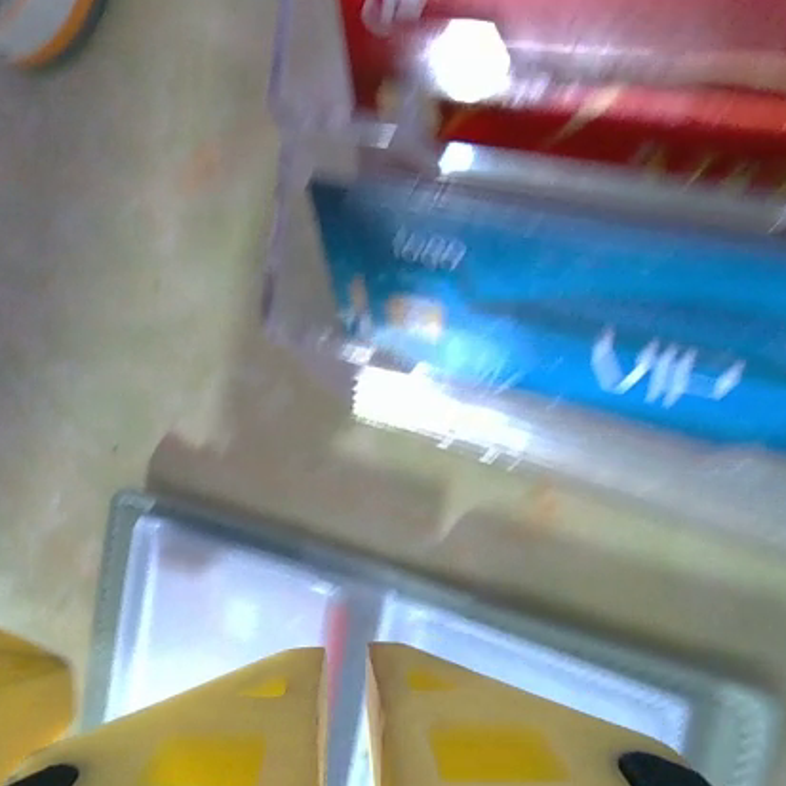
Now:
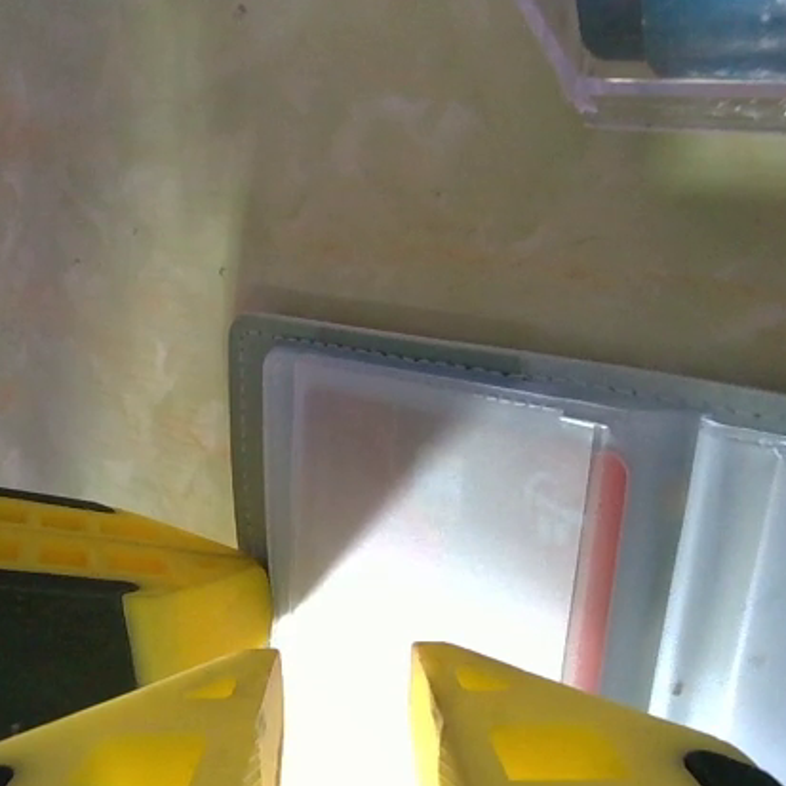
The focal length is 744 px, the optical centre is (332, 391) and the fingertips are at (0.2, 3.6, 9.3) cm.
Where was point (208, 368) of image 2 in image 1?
[92, 516]
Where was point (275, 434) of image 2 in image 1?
[136, 574]
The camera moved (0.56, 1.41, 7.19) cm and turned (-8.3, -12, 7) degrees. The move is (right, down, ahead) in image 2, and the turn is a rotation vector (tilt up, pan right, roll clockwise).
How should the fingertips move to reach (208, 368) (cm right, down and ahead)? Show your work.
Match in image 1: (92, 516)
Lens distortion: small
Without the rotation = (92, 516) rotated by (8.3, 12, -7) degrees = (267, 421)
Disparity in x = 267 - 208 = 59 px
Pixels from centre = 267 - 332 = -65 px
Depth = (focal length · move right - pixels from centre · move ahead) / disparity = (744 · 0.56 - (-65) · 7.19) / 59 = (416.64 - (-467.35)) / 59 = 883.99 / 59 = 15.0 cm
Right of the camera = (x - centre x) · depth / focal length = (208 - 332) · 15.0 / 744 = -2.5 cm
Down from the camera = (y - centre y) · depth / focal length = (368 - 391) · 15.0 / 744 = -0.5 cm
Offset = (right, down, depth) - fingertips = (-2.5, -0.5, 15.0) - (0.2, 3.6, 9.3) = (-2.7, -4.1, 5.7) cm
If I closed now, would that point be between the fingertips? no
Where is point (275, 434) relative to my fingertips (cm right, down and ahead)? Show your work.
Match in image 1: (136, 574)
Lens distortion: small
Without the rotation = (136, 574) rotated by (8.3, 12, -7) degrees = (315, 471)
Disparity in x = 315 - 275 = 40 px
Pixels from centre = 315 - 332 = -17 px
Depth = (focal length · move right - pixels from centre · move ahead) / disparity = (744 · 0.56 - (-17) · 7.19) / 40 = (416.64 - (-122.23)) / 40 = 538.87 / 40 = 13.5 cm
Right of the camera = (x - centre x) · depth / focal length = (275 - 332) · 13.5 / 744 = -1.0 cm
Down from the camera = (y - centre y) · depth / focal length = (434 - 391) · 13.5 / 744 = 0.8 cm
Offset = (right, down, depth) - fingertips = (-1.0, 0.8, 13.5) - (0.2, 3.6, 9.3) = (-1.2, -2.8, 4.2) cm
If I closed now, would that point be between the fingertips? no
